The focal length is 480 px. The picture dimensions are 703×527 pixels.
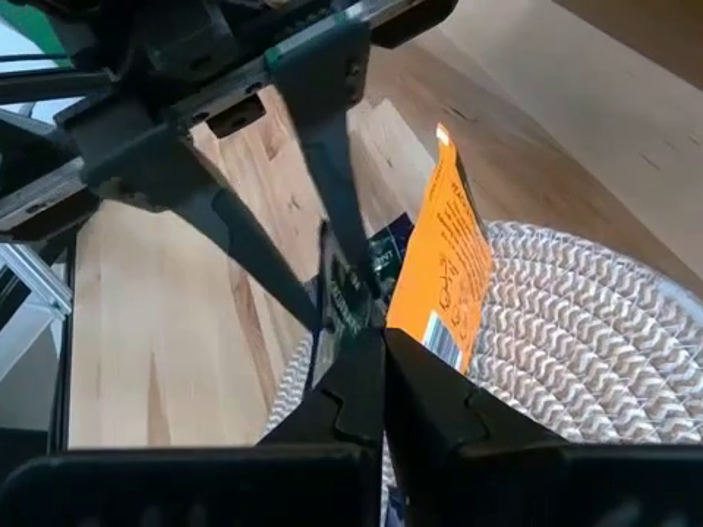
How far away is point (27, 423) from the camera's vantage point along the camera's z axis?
2.571m

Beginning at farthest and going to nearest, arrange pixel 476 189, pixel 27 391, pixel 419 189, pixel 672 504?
pixel 27 391
pixel 419 189
pixel 476 189
pixel 672 504

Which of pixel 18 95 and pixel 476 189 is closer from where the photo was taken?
pixel 476 189

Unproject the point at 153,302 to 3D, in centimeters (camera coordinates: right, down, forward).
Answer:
(-15.3, 3.0, 36.3)

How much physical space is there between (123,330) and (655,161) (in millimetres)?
369

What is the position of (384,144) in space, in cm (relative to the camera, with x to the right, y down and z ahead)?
(1.8, -6.4, 25.8)

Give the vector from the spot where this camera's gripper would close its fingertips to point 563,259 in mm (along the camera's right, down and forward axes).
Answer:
(67, -20, 60)

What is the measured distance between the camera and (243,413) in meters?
0.256

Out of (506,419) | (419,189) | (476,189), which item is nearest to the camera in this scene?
(506,419)

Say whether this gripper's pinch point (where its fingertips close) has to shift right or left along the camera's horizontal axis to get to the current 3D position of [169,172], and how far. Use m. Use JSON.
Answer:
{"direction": "left", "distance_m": 0.061}

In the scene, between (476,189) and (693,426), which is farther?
(476,189)

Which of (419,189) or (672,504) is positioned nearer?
(672,504)

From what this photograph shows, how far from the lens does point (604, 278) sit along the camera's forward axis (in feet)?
0.520

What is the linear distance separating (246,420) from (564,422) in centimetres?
16.3

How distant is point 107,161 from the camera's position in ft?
0.431

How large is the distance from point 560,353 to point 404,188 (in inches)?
4.41

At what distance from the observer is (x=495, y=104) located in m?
0.219

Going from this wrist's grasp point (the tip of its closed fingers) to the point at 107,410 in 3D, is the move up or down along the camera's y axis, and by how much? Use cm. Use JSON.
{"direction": "down", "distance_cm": 9.2}

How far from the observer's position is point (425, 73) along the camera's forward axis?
25.5 centimetres

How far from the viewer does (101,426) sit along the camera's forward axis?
1.145 ft

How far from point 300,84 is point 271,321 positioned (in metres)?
0.159

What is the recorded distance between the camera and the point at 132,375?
0.344 meters

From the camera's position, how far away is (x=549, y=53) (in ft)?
0.689

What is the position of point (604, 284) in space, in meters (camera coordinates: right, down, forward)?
(0.083, 0.007, 0.158)

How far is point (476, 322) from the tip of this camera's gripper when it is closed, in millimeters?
76

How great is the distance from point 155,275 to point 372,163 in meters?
0.213

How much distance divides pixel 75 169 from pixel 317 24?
0.296ft
